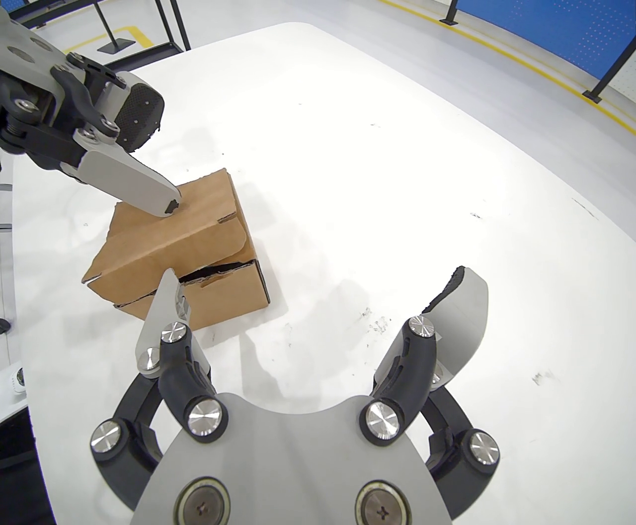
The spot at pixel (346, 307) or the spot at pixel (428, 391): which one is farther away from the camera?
spot at pixel (346, 307)
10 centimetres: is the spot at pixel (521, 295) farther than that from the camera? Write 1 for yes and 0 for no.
1
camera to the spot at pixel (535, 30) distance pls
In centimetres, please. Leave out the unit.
154.2
